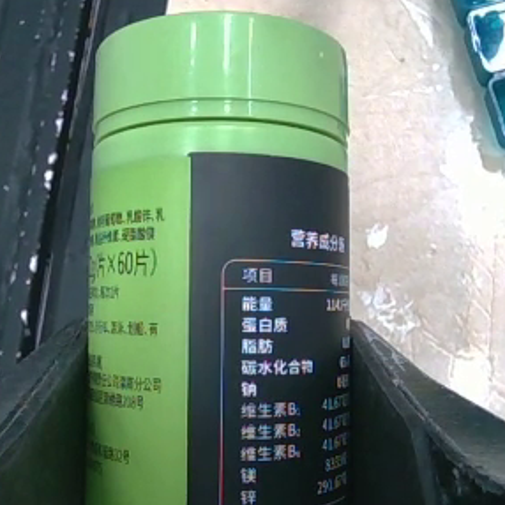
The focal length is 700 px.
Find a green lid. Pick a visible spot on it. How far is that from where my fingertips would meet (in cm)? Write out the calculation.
Where the fingertips would meet: at (221, 336), depth ≈ 14.9 cm
Green lid: at (191, 64), depth ≈ 11.3 cm
Ahead = object depth − fingertip depth = 11.3 − 14.9 = -3.6 cm
Right of the fingertips ≈ -0.4 cm
Down from the fingertips ≈ -4.9 cm
Total distance = √(ahead² + right² + down²) = √((-3.6)² + (-0.4)² + (-4.9)²) = 6.1 cm
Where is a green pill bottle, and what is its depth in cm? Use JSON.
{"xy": [219, 276], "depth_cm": 11.0}
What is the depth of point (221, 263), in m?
0.11
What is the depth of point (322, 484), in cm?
11.4
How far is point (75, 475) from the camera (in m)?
0.12
